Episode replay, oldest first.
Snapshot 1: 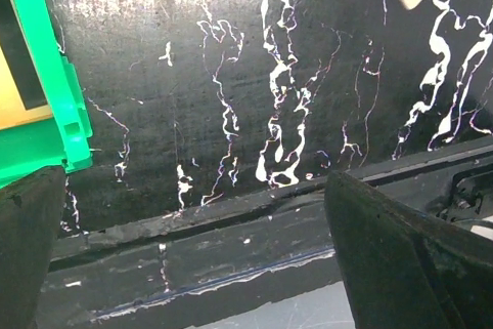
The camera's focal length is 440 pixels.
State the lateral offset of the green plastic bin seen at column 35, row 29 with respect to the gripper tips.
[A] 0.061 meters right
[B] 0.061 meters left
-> B
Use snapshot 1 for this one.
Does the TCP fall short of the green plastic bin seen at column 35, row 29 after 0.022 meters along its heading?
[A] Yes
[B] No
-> A
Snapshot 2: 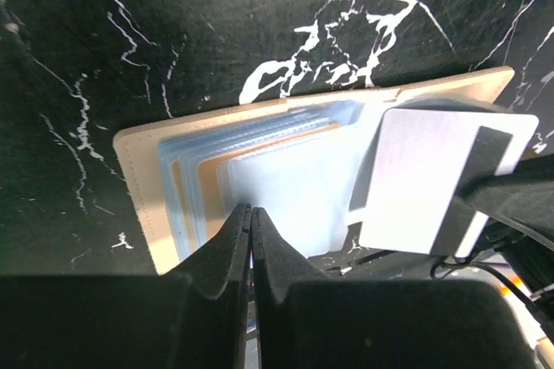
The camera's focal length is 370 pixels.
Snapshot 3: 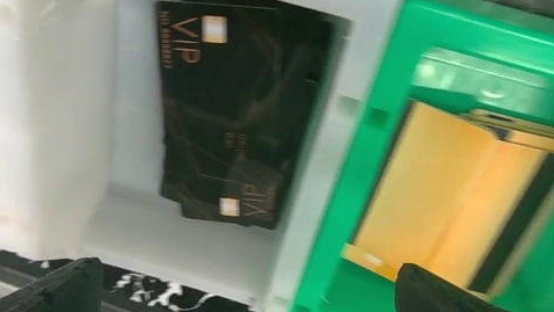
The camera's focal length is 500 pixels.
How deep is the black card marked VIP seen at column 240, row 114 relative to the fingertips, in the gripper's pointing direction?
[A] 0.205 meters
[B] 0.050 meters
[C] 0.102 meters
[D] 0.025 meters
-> C
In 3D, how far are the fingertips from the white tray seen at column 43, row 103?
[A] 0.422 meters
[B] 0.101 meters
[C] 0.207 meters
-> B
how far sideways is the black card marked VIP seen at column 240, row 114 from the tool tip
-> 0.004 meters left
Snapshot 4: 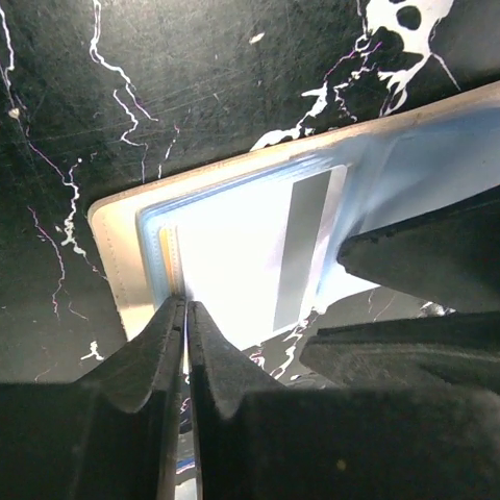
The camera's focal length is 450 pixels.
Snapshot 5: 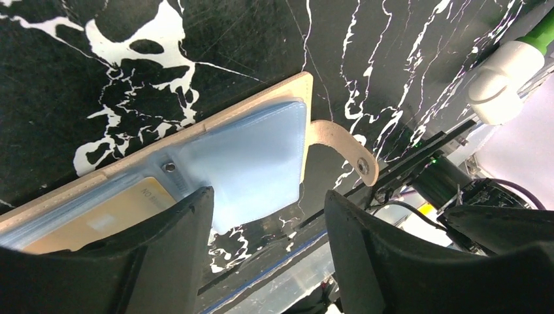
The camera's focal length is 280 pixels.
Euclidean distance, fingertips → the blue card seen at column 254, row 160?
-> 0.019 meters
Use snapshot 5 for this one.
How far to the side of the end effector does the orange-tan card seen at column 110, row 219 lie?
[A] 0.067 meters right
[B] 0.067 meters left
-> B
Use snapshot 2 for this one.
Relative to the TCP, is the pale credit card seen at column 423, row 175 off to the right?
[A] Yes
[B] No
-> A
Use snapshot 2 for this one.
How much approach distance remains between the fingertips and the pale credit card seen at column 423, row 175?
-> 0.018 meters
